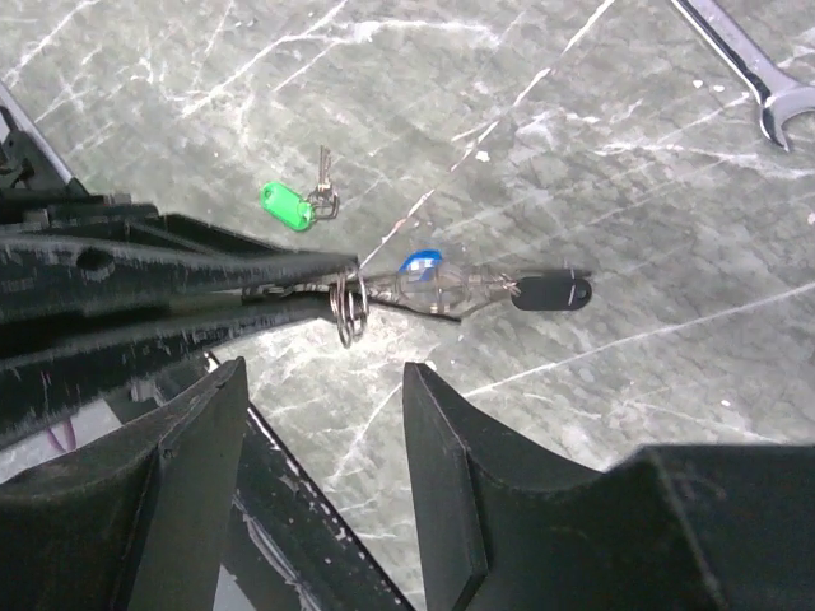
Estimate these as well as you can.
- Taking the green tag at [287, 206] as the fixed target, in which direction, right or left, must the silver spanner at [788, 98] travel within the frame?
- Left
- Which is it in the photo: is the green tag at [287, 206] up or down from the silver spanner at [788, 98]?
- Down
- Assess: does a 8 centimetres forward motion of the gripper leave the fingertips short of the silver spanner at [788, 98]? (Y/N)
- Y
